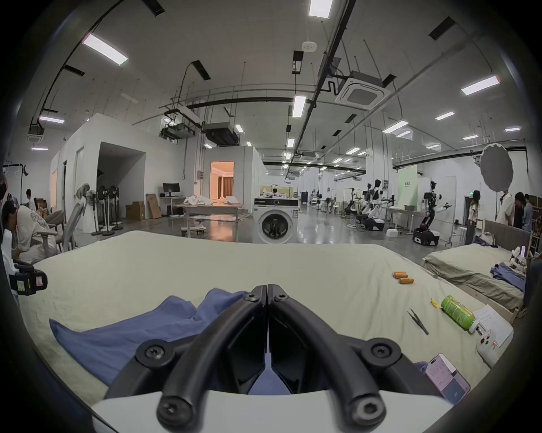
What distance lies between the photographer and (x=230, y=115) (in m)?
7.087

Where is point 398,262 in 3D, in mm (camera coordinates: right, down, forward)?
(697, 250, 675)

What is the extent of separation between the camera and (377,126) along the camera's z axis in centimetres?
551.7

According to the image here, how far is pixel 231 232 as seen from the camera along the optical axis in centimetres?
365.2

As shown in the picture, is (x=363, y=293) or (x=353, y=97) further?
(x=353, y=97)

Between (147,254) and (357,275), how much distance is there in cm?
102.4

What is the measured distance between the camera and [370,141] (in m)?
5.822

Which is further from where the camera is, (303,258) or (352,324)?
(303,258)

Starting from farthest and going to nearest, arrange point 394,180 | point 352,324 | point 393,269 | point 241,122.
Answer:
point 241,122 > point 394,180 > point 393,269 > point 352,324

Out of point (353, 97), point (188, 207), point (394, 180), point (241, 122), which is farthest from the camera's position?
point (241, 122)

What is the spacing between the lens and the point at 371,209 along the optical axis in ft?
14.402

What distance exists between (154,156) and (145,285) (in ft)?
20.209

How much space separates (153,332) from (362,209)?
651.1cm

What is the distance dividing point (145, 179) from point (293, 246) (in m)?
5.711

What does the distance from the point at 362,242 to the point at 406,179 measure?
3.133 metres

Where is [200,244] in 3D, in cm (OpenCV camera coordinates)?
(-44.6, 17.2, 93.7)

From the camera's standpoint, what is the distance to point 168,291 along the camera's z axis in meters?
0.423

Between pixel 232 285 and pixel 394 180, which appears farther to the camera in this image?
pixel 394 180

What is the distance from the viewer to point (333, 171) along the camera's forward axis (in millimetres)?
7886

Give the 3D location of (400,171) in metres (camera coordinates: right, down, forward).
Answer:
(4.499, -1.577, 4.241)

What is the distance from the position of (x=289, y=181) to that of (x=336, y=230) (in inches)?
181.51

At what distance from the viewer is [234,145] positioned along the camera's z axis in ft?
22.029

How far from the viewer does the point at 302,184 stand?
8140mm
